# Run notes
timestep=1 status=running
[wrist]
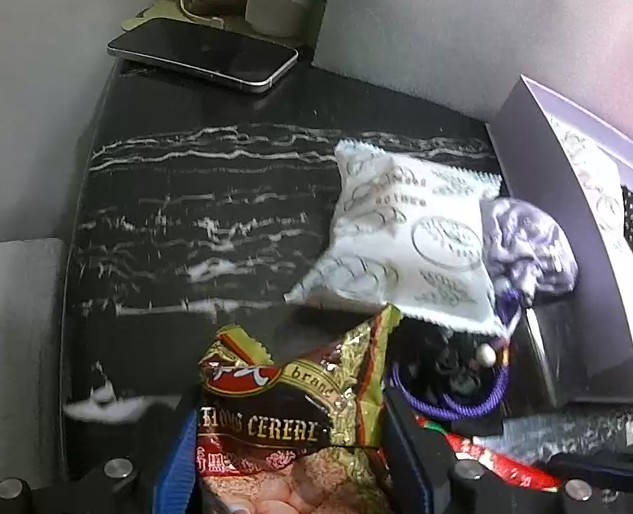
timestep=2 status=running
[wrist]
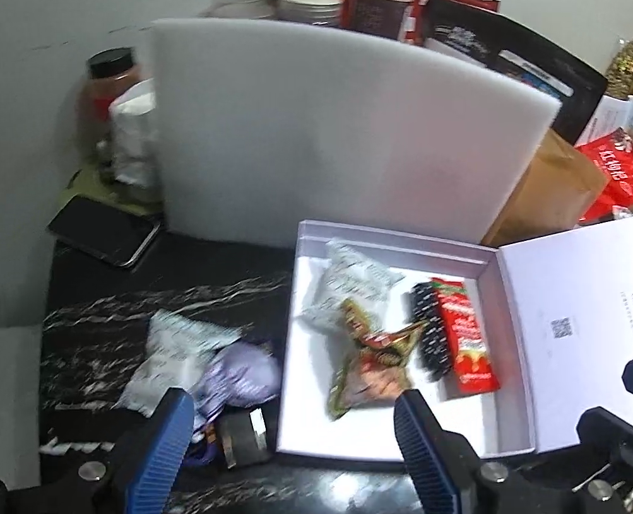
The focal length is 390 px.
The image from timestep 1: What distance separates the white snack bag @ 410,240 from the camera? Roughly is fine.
0.14 metres or so.
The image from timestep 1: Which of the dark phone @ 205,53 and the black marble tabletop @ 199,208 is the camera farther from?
The dark phone is the farther one.
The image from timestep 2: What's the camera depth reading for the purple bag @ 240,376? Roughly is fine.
It's 0.29 metres away.
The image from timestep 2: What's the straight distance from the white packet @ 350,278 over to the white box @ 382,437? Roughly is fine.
Around 0.15 metres, point to point.
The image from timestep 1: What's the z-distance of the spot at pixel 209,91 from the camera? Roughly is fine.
Roughly 0.24 metres from the viewpoint.
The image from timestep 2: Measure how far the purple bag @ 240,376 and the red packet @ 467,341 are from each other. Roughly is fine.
Estimated: 0.23 metres.
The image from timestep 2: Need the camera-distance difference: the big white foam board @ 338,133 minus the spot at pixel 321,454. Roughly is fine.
My estimate is 0.06 metres.
